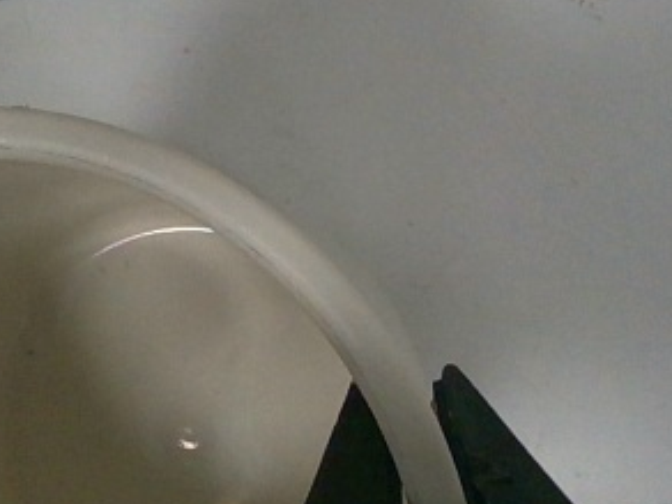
The image puts the spot at pixel [403, 443] at a depth of 8.3 centimetres.
The image puts the spot at pixel [530, 146] at a depth of 18.2 centimetres.
The image puts the spot at pixel [40, 500] at a depth of 15.7 centimetres.
The image puts the spot at pixel [33, 362] at a depth of 15.8 centimetres.
